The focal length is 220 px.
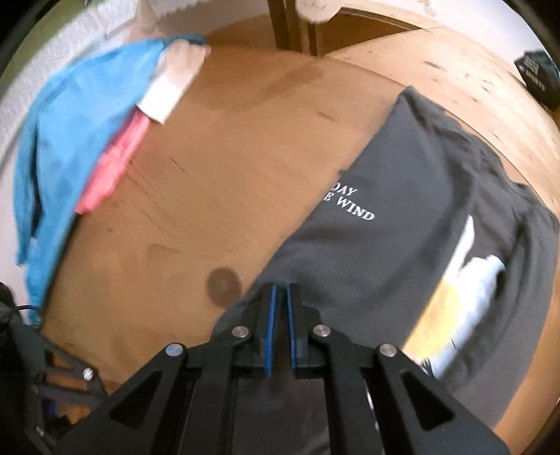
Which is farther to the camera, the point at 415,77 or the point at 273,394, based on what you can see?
the point at 415,77

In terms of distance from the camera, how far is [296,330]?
8.0 centimetres

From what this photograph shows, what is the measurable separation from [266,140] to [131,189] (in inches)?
6.00

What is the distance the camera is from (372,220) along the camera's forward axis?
126 millimetres

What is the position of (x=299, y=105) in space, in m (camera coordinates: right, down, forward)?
(0.022, -0.133, 0.196)

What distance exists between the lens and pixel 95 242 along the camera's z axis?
0.173 meters

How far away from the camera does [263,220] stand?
0.147 meters

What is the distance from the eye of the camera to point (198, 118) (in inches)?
8.58

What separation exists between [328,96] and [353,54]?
16.7 centimetres

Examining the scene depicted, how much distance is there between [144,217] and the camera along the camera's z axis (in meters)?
0.170

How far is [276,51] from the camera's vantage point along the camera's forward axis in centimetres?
28.3

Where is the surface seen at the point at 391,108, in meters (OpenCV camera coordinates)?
(0.120, -0.133, 0.180)

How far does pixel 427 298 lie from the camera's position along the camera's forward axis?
0.101 metres

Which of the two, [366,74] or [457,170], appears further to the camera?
[366,74]

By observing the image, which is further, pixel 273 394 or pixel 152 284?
pixel 152 284

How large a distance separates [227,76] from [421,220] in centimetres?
32.3

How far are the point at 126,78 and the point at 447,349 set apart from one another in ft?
1.581

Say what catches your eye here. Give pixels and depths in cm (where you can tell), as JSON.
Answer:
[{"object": "lettering", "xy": [350, 207], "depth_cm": 13.2}, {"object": "dark knot", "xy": [222, 285], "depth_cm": 13.3}, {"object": "T-shirt", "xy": [402, 245], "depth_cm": 11.7}, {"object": "black bag", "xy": [535, 77]}]
